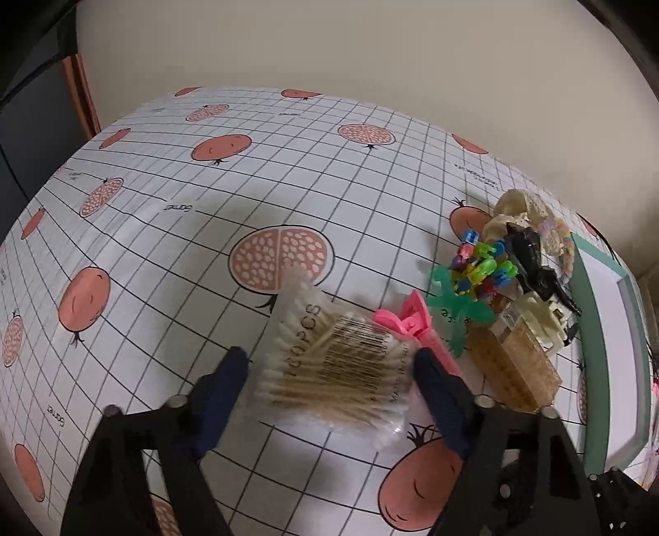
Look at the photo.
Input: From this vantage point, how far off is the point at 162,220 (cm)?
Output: 18.1 cm
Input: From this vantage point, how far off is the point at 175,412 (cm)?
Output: 6.3 cm
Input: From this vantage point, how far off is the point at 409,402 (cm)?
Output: 10.1 cm
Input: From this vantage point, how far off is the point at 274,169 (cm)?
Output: 22.1 cm
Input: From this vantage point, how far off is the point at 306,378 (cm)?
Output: 10.5 cm
